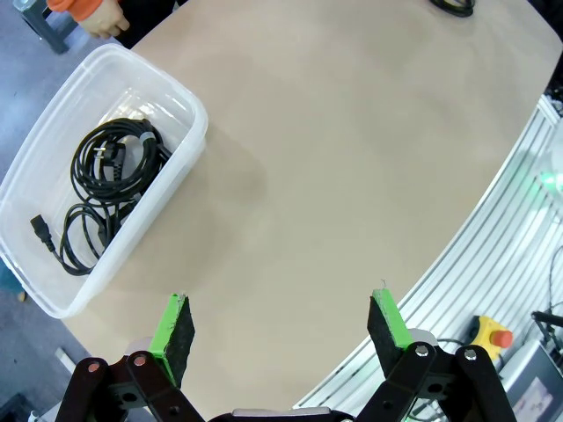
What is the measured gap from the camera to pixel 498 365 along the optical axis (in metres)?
0.583

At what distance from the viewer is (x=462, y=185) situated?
17.83 inches

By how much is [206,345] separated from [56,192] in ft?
1.108

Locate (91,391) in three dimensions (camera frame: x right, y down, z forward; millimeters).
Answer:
(-57, 53, 75)

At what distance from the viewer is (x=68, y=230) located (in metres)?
0.427

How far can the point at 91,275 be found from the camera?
1.067 feet

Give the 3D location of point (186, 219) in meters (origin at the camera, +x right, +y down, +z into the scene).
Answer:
(-0.134, 0.004, 0.443)

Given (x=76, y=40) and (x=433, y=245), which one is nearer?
(x=433, y=245)

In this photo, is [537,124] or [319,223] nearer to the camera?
[319,223]

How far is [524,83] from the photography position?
466 millimetres

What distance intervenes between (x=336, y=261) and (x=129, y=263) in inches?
12.01

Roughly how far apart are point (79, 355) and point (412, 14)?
1.833 m

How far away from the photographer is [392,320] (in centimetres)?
11.3

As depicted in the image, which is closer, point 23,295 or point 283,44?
point 283,44

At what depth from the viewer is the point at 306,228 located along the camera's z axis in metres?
0.445

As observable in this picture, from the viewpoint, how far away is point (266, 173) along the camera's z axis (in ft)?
1.469

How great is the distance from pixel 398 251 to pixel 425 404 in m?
0.374

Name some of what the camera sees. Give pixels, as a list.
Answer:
- clear rounded bin (188, 149)
